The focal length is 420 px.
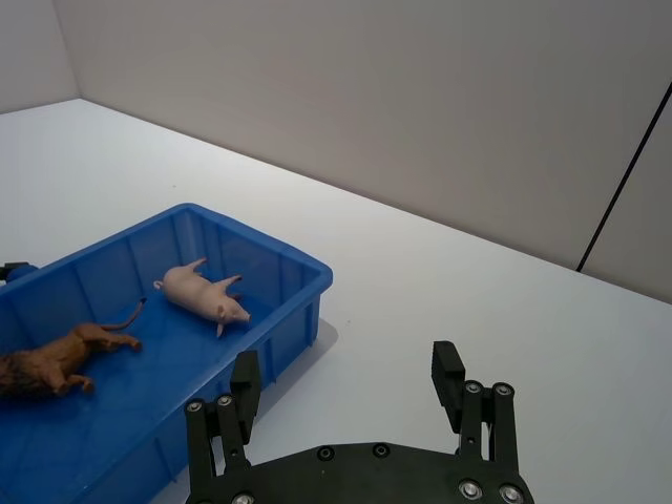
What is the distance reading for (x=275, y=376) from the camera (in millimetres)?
314

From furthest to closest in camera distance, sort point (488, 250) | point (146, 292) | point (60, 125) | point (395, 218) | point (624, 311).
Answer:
point (60, 125) > point (395, 218) > point (488, 250) > point (624, 311) > point (146, 292)

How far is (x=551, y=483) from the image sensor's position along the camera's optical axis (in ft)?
0.885

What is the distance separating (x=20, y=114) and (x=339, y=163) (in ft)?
2.075

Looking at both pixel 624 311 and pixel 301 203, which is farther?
pixel 301 203

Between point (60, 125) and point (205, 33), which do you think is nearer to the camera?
point (205, 33)

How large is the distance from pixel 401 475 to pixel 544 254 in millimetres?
443

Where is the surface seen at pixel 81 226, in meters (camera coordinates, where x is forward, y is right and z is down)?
(0.482, -0.297, -0.031)

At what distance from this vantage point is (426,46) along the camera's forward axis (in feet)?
1.468

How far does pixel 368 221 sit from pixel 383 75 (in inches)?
6.92

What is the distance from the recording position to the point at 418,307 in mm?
403

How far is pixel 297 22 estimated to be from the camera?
0.519 m

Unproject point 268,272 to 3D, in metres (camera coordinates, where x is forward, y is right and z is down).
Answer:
(0.367, -0.058, 0.018)

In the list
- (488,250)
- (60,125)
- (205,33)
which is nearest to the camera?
(488,250)

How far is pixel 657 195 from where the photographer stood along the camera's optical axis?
1.286 feet

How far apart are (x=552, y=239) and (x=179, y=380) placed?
16.32 inches

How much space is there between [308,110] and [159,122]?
0.354 metres

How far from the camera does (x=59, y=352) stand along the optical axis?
0.980ft

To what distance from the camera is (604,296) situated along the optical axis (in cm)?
42.9

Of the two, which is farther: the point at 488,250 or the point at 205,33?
the point at 205,33

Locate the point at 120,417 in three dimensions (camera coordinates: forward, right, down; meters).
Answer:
(0.291, -0.152, 0.117)

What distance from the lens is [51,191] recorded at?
21.38 inches

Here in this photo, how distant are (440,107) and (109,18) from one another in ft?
1.993
